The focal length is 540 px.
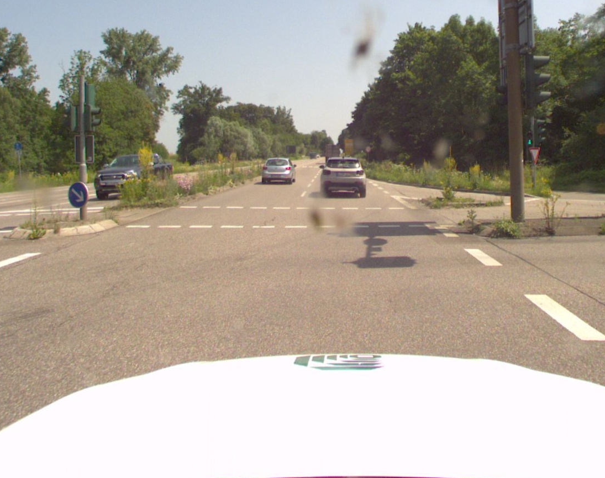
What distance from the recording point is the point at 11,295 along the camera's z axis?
651 cm

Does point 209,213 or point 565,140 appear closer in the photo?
point 209,213

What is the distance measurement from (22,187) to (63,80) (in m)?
34.4

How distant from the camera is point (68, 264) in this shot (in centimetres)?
826

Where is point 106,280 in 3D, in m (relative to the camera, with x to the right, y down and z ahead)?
(-2.48, 0.49, 7.18)

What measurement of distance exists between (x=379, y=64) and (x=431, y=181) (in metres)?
30.5

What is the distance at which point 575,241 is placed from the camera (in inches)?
376

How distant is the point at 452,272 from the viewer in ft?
24.1

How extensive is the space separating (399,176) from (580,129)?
35.0 feet

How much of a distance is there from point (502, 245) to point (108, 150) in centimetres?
6886

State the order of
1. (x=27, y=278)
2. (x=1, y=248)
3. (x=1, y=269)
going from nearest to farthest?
(x=27, y=278)
(x=1, y=269)
(x=1, y=248)

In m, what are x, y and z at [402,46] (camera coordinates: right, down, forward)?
(10.48, -19.73, 52.94)

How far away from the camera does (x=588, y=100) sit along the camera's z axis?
1379 inches

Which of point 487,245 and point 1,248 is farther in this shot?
point 1,248

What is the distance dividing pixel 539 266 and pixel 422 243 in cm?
239

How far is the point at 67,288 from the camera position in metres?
6.79

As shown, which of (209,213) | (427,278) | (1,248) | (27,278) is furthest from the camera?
(209,213)

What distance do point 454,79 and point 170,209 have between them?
26.5 m

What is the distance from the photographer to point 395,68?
5252cm

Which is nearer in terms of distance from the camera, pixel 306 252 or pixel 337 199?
pixel 306 252

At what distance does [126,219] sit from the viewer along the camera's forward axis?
1409cm

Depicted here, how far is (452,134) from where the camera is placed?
38.4 meters

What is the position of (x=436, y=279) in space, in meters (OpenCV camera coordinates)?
(1.71, 0.48, 6.87)
